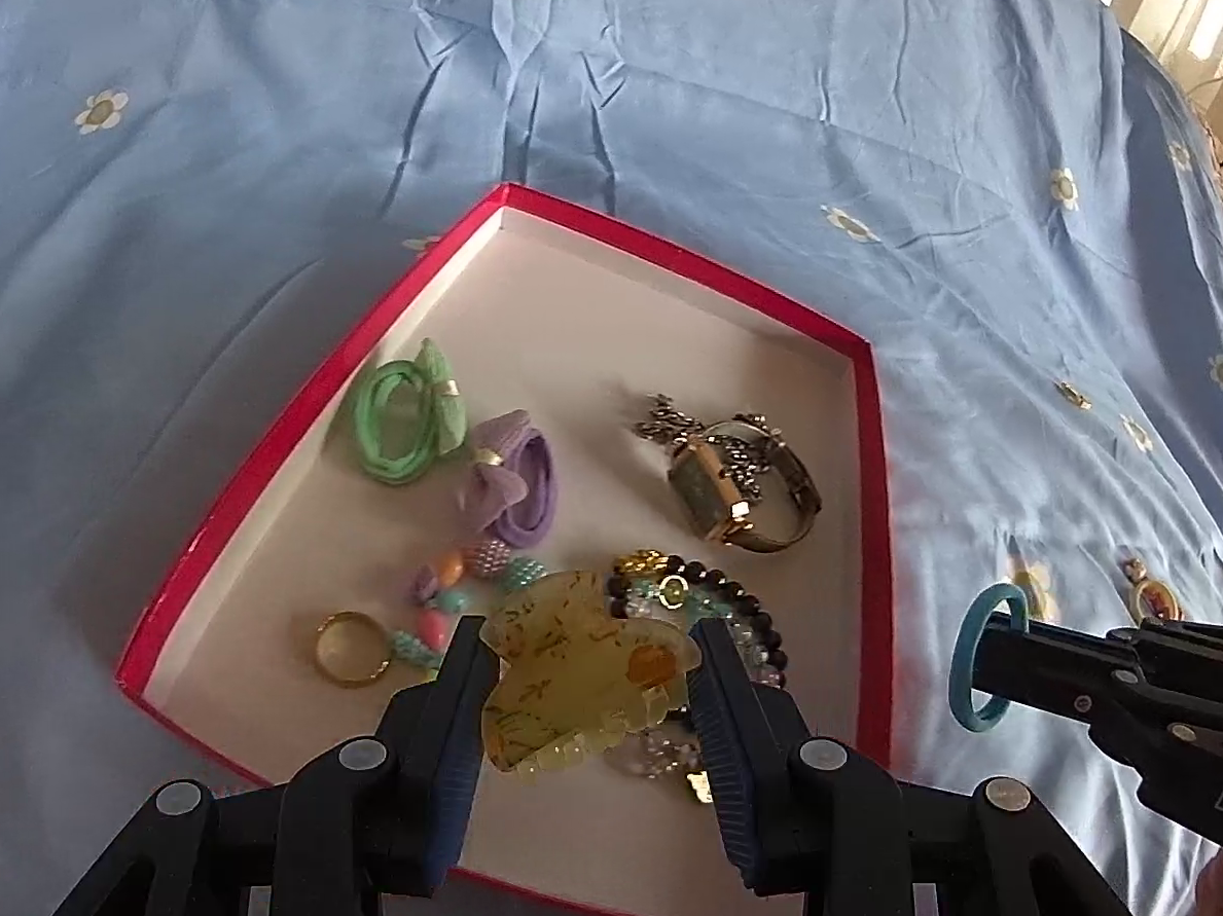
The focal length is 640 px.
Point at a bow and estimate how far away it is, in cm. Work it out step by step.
Location: (405, 417)
Endpoints: (350, 441), (458, 392)
Span in the image = sqrt((458 - 350)^2 + (441 - 392)^2) = 119 px
True span: about 4.0 cm
Distance from the camera = focal length * true span / span in the image = 640 * 4.0 / 119 = 21.5 cm
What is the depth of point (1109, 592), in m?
0.27
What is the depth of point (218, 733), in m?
0.14
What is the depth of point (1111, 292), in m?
0.51
